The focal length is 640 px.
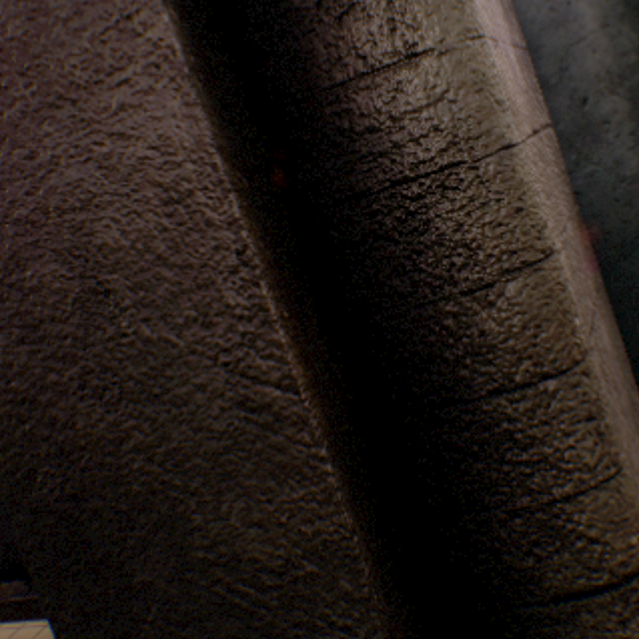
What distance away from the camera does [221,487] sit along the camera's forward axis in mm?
2399

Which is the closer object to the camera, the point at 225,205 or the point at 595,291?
the point at 225,205

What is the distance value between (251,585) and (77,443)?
2.70 feet

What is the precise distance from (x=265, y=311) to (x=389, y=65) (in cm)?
90

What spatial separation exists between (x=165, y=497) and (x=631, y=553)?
1675 mm

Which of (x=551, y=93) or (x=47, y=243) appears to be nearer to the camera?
(x=47, y=243)

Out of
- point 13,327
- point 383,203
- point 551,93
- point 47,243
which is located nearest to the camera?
point 383,203

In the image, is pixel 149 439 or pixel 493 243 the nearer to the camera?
pixel 493 243

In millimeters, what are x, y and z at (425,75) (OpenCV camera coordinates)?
(354, -815, 2003)

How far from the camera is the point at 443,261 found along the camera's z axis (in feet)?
7.12

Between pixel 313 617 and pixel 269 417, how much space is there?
0.72m

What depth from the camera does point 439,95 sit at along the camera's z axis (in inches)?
79.1

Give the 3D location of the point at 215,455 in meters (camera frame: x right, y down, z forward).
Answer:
(-0.33, 0.43, 2.37)

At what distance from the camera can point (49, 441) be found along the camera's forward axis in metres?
2.71

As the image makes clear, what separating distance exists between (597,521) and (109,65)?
2257 mm

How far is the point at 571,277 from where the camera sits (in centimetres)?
236

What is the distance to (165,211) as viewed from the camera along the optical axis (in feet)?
6.96

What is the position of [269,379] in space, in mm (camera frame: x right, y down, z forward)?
(-143, 172, 2159)

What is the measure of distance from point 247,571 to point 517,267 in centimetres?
141

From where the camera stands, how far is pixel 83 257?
7.68 feet

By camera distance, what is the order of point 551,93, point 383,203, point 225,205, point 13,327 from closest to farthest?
1. point 225,205
2. point 383,203
3. point 13,327
4. point 551,93

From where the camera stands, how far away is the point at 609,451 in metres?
2.29

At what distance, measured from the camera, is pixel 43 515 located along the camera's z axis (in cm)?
286
